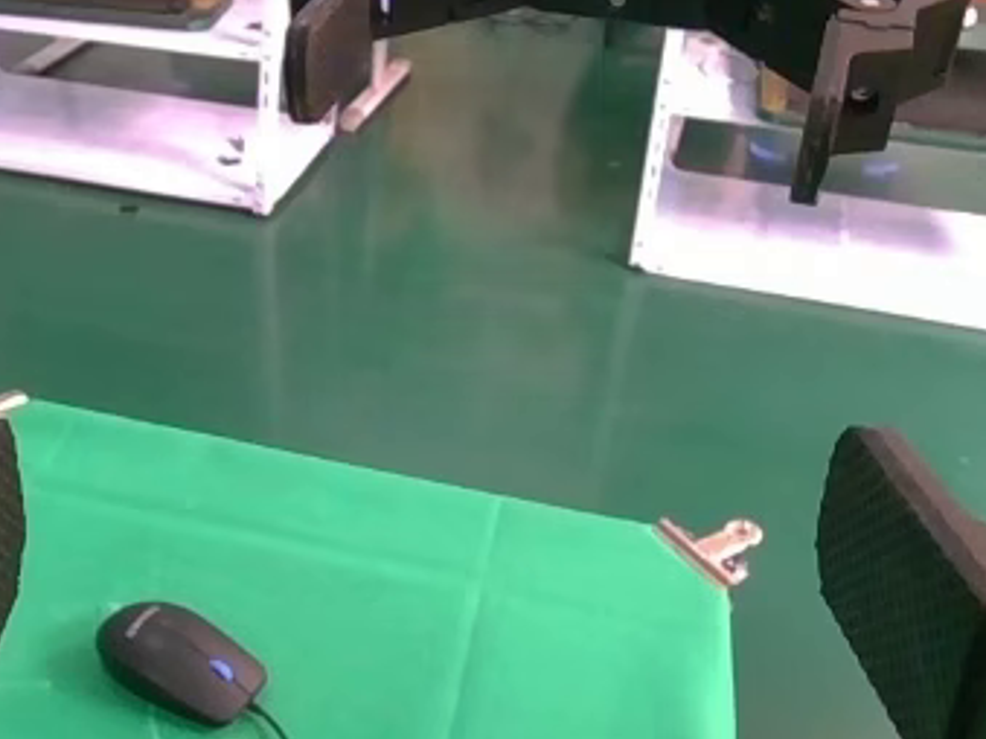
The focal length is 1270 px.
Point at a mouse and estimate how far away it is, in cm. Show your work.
Pixel: (173, 658)
Opposite edges: (103, 622), (254, 698)
Apparent span = sqrt((254 - 103)^2 + (698 - 622)^2) = 169 px
Physical span: about 9.9 cm
Distance from the camera = focal length * physical span / apparent span = 1270 * 9.9 / 169 = 74.4 cm
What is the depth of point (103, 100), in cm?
336.6
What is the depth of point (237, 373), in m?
2.366
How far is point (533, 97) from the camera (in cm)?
360.1
